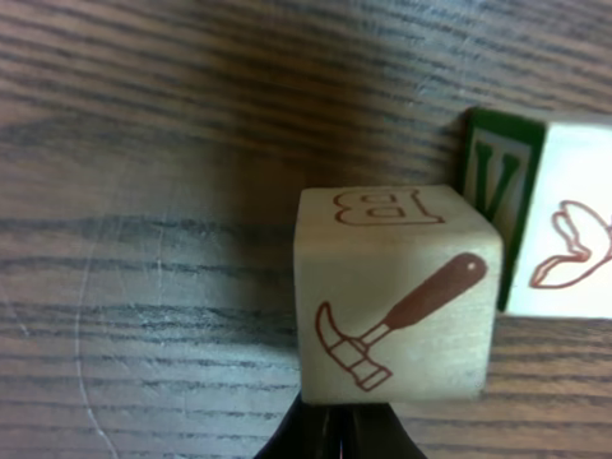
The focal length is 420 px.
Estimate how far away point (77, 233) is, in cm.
8.7
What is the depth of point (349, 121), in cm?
8.2
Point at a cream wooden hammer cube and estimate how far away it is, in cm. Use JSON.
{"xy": [398, 247], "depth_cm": 5.8}
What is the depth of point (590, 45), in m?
0.079
